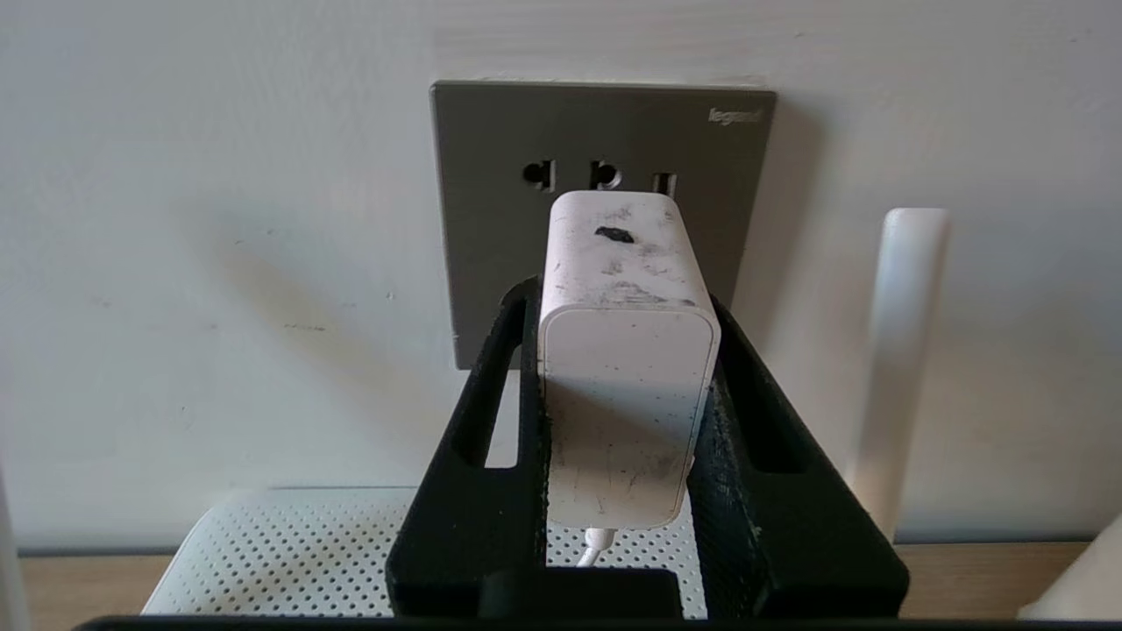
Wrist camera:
In the real world, the longest dimension of the white adapter is about 0.071 meters.
The depth of the white adapter is 0.092 meters.
distance from the white adapter at (x=628, y=327) to the dark grey wall socket at (x=539, y=141) is roughly 0.078 meters
Measured across, the white adapter comes to 0.029 meters.
